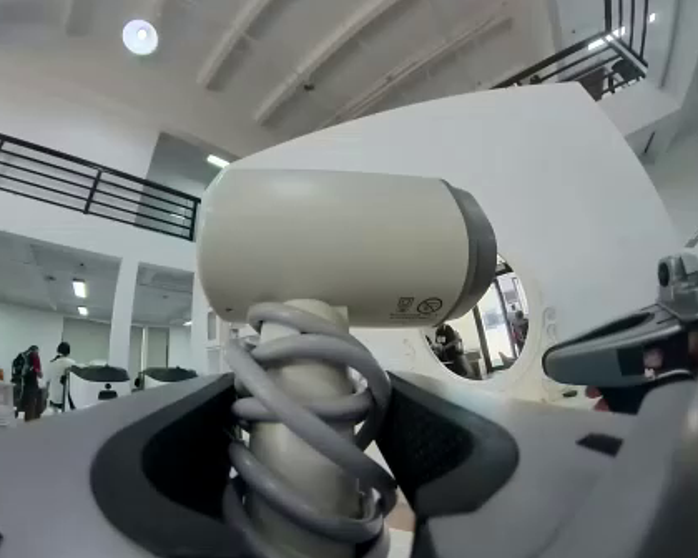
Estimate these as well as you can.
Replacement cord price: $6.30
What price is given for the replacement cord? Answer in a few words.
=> $6.30
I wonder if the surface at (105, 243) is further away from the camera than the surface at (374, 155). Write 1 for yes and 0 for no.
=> 1
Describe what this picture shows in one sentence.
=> A pale hair dryer with its grey cord coiled around the handle stands between the jaws of a gripper in a large white room, with a round mirror behind it and people in the background.
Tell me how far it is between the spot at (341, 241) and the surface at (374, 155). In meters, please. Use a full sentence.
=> A string stretched from the spot at (341, 241) to the surface at (374, 155) would measure 1.57 m.
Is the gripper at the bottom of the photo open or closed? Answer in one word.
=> Open
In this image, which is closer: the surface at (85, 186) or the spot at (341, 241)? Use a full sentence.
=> In the comparison between the surface at (85, 186) and the spot at (341, 241), the closer to the camera is the spot at (341, 241).
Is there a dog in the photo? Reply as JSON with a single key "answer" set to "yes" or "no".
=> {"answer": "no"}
